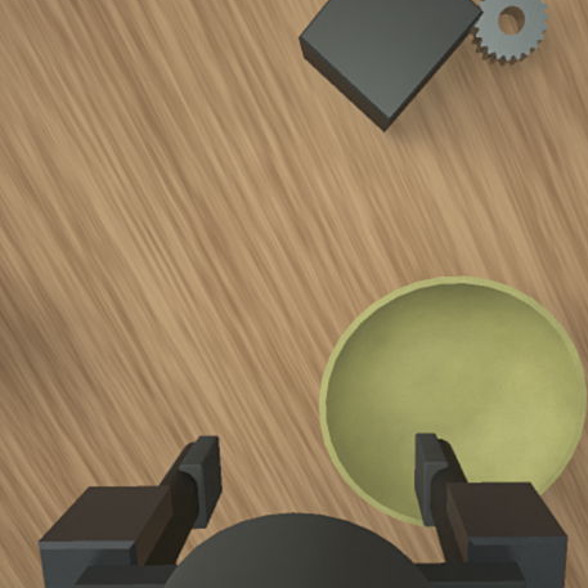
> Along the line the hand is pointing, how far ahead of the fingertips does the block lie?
5.7 centimetres
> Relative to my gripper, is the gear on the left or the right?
Right
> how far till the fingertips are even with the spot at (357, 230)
8.4 centimetres
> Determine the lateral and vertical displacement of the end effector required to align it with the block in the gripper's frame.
2.7 centimetres right, then 15.4 centimetres up
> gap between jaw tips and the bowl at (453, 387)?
10.1 centimetres
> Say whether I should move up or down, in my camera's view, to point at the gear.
Up
